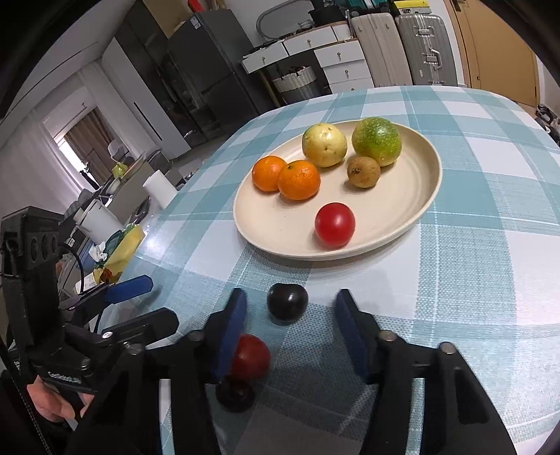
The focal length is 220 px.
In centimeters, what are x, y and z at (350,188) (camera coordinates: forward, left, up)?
(18.6, -5.5, 4.9)

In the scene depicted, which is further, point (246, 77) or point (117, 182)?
point (246, 77)

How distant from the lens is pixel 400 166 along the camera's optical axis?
0.177 m

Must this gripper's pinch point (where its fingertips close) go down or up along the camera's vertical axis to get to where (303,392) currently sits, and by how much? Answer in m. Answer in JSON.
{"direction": "down", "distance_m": 0.051}

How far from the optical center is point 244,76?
1453 millimetres

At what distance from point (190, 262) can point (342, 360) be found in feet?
0.629

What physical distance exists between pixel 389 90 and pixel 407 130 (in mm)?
285

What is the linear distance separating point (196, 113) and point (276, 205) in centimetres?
257.4

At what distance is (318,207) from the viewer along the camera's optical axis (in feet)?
0.618

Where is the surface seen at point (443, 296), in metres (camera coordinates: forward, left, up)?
(0.103, -0.092, -0.032)

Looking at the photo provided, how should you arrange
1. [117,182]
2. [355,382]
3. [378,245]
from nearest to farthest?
1. [355,382]
2. [378,245]
3. [117,182]

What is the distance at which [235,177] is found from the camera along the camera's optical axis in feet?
1.027

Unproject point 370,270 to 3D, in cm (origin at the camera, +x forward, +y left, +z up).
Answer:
(13.6, -5.4, -1.9)

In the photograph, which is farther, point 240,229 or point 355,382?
point 240,229

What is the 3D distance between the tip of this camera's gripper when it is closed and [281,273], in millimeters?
39

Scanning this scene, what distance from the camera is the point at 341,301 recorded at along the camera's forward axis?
0.363 ft

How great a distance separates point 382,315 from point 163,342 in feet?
0.636

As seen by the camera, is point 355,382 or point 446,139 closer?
point 355,382

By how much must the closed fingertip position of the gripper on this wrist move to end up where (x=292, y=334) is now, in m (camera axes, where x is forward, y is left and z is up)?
(0.001, 0.000, -0.023)

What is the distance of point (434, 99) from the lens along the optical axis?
0.831 ft

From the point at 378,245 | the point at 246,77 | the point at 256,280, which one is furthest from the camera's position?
the point at 246,77

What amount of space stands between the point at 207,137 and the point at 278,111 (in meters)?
2.288

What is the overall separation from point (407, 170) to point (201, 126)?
2.696m

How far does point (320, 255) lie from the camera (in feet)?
0.413

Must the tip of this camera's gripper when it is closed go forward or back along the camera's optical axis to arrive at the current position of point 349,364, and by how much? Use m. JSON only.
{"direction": "back", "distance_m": 0.025}

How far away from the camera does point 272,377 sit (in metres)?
0.116

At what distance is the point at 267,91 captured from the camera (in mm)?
1656
